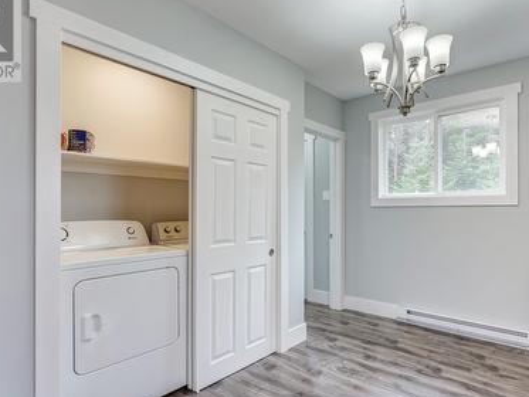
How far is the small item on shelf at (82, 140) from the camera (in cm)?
217.4
